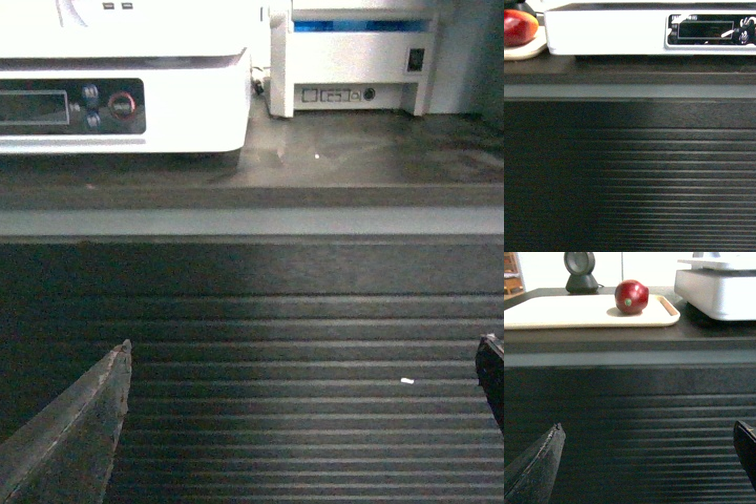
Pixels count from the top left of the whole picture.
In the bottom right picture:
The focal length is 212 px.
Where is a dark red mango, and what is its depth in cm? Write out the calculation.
Location: (631, 297)
Edge pixels: (632, 279), (632, 314)
Size in the image = 314 - 279 = 35 px
Physical size: about 5.7 cm
Distance = focal length * physical size / size in the image = 212 * 5.7 / 35 = 34.5 cm
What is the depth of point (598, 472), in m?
0.411
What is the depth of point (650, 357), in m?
0.290
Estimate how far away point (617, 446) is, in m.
0.377
